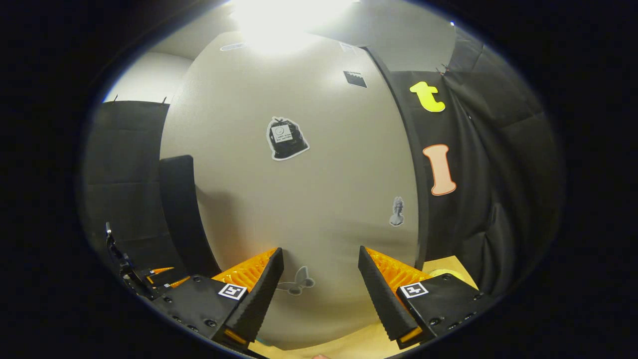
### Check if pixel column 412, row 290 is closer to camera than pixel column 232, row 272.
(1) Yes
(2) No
1

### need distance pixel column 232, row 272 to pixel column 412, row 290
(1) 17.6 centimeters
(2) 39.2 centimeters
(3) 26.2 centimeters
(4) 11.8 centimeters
4

